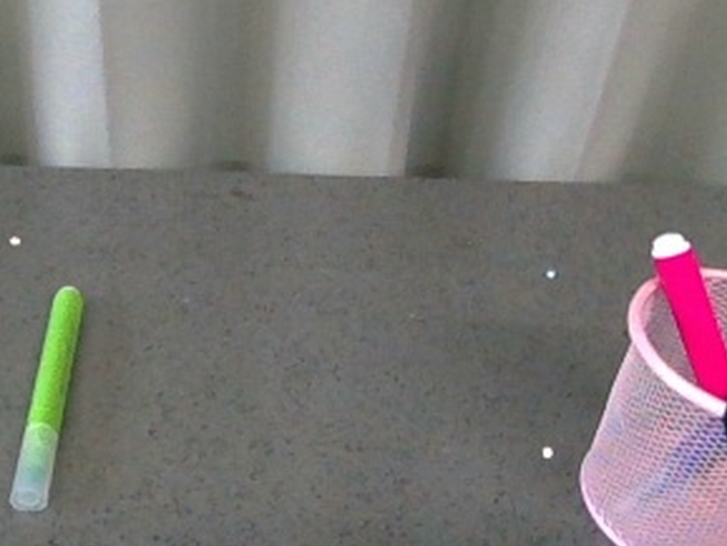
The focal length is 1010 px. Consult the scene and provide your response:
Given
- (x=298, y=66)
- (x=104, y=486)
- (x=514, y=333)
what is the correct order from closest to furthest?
(x=104, y=486)
(x=514, y=333)
(x=298, y=66)

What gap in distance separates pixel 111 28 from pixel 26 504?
0.279 meters

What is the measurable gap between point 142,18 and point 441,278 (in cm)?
22.9

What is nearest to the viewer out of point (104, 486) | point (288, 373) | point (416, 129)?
point (104, 486)

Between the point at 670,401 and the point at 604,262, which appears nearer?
the point at 670,401

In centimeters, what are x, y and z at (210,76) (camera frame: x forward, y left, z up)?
(62.2, 9.7, 12.4)

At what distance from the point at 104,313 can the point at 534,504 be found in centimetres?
23.0

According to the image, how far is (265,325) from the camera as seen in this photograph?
529 mm

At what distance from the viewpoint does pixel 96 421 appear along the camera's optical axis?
459mm

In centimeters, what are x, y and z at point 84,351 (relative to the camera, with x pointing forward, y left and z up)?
(49.4, 14.0, -3.9)

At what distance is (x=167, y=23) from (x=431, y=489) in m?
0.307

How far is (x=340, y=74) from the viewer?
60.8 cm

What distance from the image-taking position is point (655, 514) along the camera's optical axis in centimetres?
42.9

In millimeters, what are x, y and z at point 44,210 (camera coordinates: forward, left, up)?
(589, 193, 37)

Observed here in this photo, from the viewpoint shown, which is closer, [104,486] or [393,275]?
[104,486]

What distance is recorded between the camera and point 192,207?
61.2 cm

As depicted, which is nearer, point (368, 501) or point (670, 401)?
point (670, 401)

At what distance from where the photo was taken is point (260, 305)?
0.542m

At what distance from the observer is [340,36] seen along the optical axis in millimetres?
591

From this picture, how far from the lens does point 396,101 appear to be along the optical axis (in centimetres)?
62.8

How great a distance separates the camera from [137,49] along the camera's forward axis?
1.902 feet

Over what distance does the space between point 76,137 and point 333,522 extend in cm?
31.2

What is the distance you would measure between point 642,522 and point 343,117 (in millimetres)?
302
